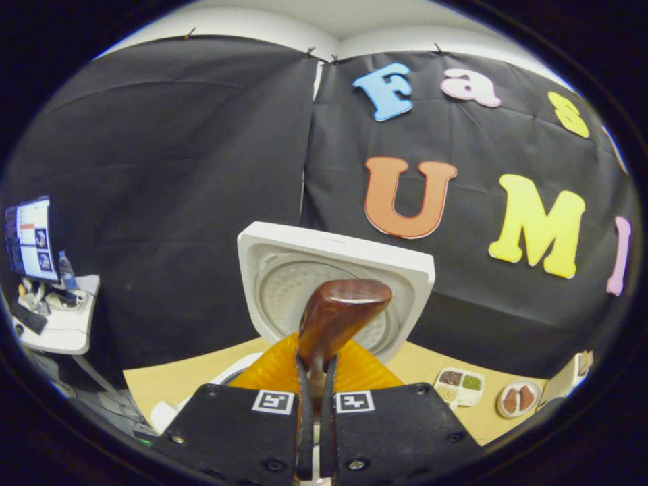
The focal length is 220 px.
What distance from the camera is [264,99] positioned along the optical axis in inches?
28.39

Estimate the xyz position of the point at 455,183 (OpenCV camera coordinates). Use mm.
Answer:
(427, -218, 581)

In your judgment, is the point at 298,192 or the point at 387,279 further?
the point at 298,192

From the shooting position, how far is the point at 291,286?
0.23 metres

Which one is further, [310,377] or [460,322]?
[460,322]

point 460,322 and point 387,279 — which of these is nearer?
point 387,279

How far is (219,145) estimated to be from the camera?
65.9 cm

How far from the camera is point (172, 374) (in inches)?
11.76

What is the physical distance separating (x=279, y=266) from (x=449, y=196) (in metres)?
0.62

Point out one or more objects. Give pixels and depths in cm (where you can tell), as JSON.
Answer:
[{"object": "dark wooden spoon", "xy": [343, 314], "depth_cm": 7.7}, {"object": "small plate", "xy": [518, 399]}, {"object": "table", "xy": [177, 378], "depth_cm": 29.6}, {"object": "raised lid", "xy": [339, 266], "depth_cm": 19.9}]

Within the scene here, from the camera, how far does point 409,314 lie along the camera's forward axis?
18.7cm

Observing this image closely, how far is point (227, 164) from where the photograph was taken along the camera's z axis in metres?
0.70

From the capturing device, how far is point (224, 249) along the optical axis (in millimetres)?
767

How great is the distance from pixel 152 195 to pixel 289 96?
747 mm

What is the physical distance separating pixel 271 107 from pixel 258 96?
0.278ft

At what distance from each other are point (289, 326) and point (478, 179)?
0.70 metres

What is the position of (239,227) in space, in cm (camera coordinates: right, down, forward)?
(-32.5, -6.8, 79.5)

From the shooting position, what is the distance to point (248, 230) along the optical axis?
0.21 meters
